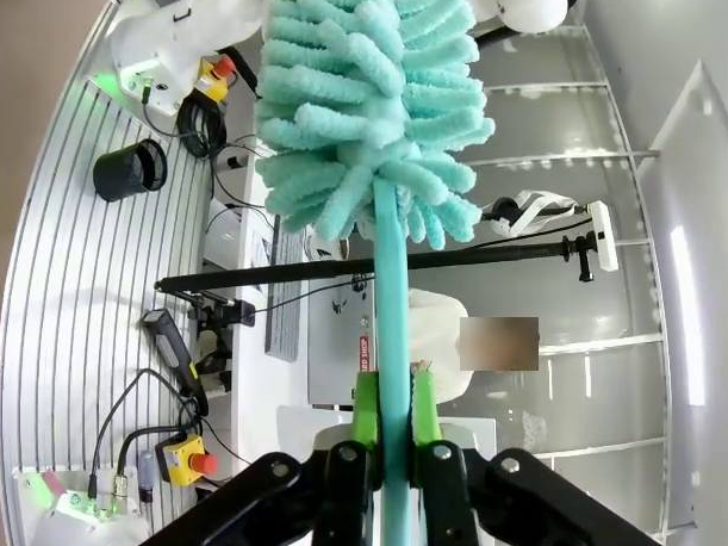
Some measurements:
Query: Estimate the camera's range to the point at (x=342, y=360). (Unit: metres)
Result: Approx. 1.042 metres
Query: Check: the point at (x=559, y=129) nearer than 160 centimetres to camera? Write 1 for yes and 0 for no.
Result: 0
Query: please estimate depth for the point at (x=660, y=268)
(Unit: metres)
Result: Approx. 2.263 metres
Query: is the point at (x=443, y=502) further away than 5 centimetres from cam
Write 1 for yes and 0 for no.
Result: 1
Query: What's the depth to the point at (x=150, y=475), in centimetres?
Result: Approx. 60.9 centimetres
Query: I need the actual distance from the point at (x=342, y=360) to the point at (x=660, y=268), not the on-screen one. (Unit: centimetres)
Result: Approx. 227.9 centimetres
